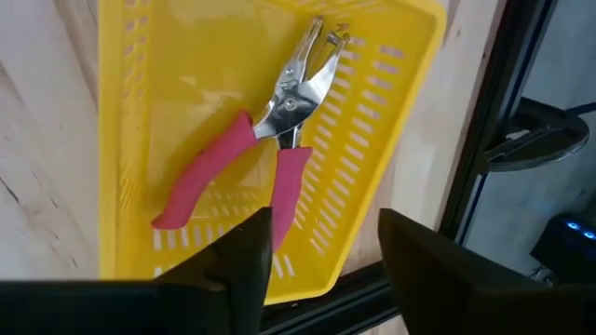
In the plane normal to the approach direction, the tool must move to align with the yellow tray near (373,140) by 2.5 cm right and 1.8 cm up.
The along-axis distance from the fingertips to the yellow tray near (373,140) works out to 4.3 cm.
